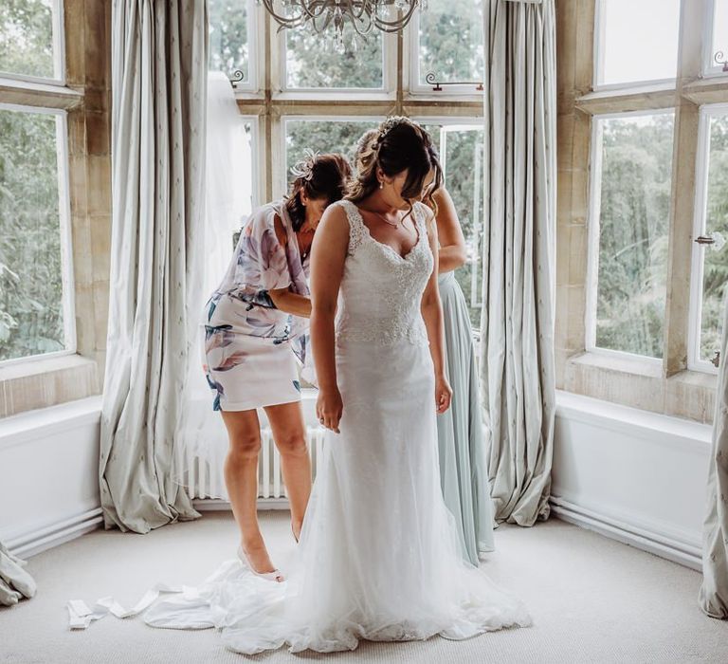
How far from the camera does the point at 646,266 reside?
13.7 ft

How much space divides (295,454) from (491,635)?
1.01m

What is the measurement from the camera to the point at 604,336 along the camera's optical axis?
4391 millimetres

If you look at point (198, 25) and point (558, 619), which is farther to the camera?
point (198, 25)

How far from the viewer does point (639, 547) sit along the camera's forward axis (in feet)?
12.7

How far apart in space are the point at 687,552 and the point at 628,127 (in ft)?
6.13

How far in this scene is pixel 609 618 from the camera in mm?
3201

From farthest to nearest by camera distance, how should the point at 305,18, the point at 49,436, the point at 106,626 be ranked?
1. the point at 49,436
2. the point at 106,626
3. the point at 305,18

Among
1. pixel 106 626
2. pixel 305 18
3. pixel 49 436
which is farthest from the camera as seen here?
pixel 49 436

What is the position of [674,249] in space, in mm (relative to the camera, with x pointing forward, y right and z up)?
(3904, 1314, 347)

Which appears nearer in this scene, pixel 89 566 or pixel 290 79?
pixel 89 566

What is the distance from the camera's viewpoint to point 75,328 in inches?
171

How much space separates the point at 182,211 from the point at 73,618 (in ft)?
5.82

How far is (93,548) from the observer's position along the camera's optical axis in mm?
3898

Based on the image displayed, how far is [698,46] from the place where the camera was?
3.79 meters

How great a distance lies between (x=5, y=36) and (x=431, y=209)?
6.72ft

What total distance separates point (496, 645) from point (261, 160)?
254 cm

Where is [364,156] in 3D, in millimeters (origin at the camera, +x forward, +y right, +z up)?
(2904, 1, 554)

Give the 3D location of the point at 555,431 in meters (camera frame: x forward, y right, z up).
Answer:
(4.27, 0.89, -0.46)

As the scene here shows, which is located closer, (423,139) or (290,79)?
(423,139)

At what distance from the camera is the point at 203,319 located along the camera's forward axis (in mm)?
3439

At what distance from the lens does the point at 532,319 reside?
4.17 metres

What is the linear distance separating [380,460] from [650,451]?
1.38 m
